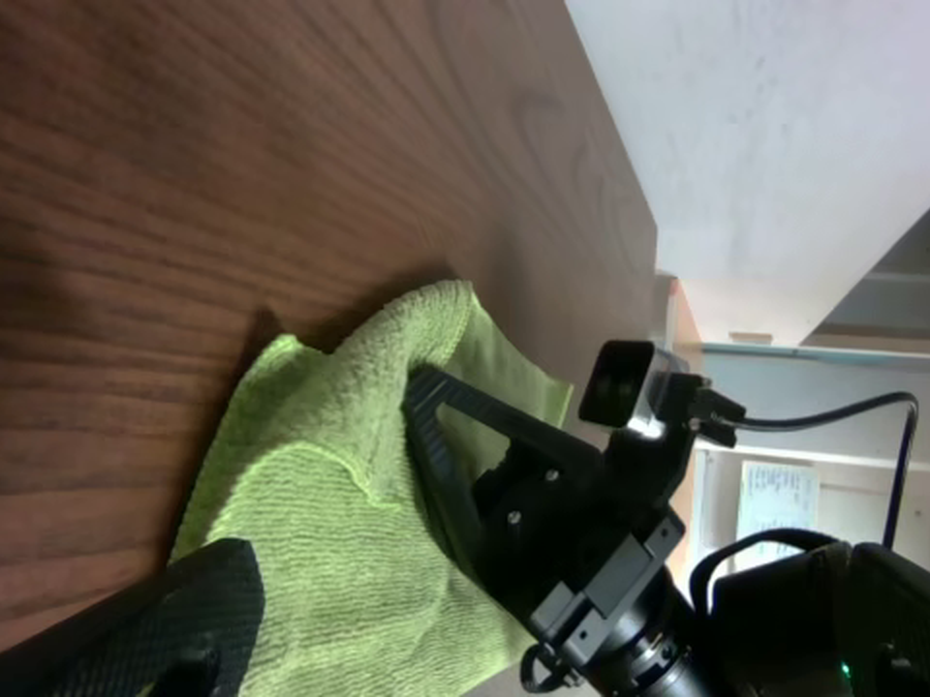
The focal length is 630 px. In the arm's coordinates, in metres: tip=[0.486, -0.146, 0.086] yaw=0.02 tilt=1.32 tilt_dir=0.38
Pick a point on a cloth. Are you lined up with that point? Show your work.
Cloth: pixel (380, 622)
Spot straight below the gripper: (58, 505)
Offset right in the image ≈ 0.095 m
Offset up in the image ≈ -0.073 m
Image right, in the arm's axes = (cos(yaw), sin(yaw)) = (cos(0.02), sin(0.02)) = (1.000, 0.020)
Image up, in the arm's axes = (-sin(yaw), cos(yaw)) = (-0.020, 1.000)
Move = offset right * image right + offset up * image up = 0.095 * (1.000, 0.020) + (-0.073) * (-0.020, 1.000) = (0.096, -0.071) m
Target = tip + move = (0.486, -0.146) + (0.096, -0.071) = (0.582, -0.217) m
Distance to move = sqrt(0.096^2 + (-0.071)^2) = 0.119 m
Lined up (within 0.02 m)? 0.119 >= 0.02, so no
